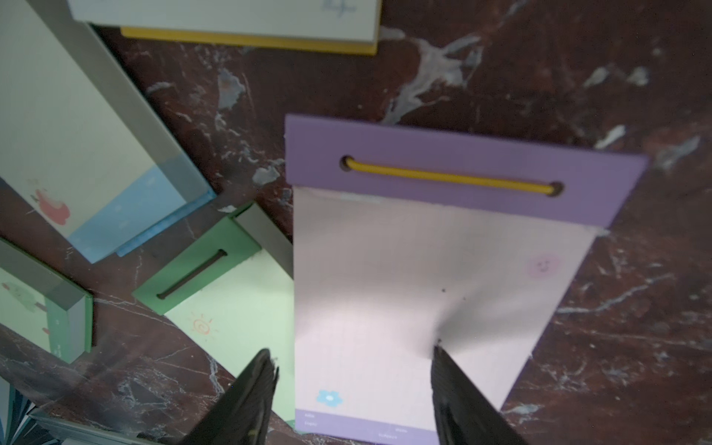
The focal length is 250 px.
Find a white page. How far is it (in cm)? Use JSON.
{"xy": [399, 266], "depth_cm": 8.6}
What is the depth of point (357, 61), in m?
0.08
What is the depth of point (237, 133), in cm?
10.0
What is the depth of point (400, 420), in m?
0.12
